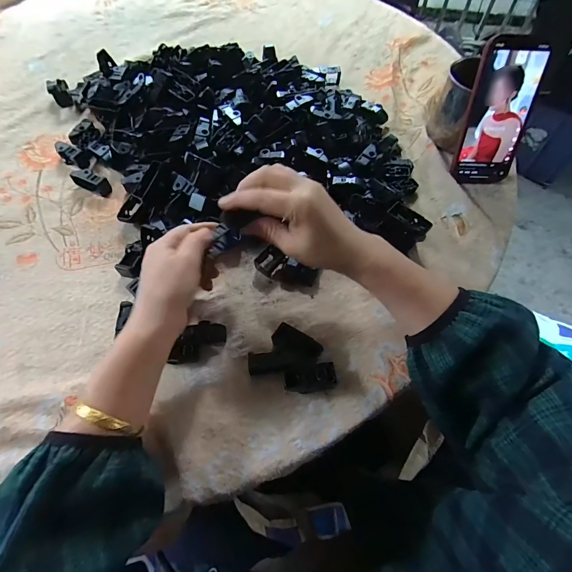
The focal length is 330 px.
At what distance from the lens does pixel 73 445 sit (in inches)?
8.99

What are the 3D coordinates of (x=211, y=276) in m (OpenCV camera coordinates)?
(-0.074, -0.010, 0.334)

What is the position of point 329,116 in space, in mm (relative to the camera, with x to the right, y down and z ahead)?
(59, -228, 448)

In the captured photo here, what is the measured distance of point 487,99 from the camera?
41.3 centimetres

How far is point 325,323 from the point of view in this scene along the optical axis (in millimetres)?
352

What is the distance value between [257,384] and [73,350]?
19.2 cm

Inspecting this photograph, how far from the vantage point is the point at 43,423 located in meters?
0.297

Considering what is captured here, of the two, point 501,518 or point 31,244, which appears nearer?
point 501,518

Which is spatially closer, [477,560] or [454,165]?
[477,560]

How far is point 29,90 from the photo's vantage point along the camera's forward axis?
0.571m

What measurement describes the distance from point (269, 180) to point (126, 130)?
0.300m

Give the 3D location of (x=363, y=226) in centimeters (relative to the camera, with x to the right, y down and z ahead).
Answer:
(9.4, -7.3, 40.6)

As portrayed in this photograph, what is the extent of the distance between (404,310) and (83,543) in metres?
0.297

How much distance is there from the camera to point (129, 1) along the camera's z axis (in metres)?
0.750

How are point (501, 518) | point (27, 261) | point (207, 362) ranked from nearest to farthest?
point (501, 518), point (207, 362), point (27, 261)

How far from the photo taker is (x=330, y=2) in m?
0.759

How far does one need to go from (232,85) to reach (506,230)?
16.71 inches

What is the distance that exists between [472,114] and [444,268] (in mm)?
214

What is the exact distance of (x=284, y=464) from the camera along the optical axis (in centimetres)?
28.7

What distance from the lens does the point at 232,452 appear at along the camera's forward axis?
29.2 cm

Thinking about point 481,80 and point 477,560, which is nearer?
point 477,560

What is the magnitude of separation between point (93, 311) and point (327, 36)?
686 mm

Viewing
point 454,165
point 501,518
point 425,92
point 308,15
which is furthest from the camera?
point 308,15
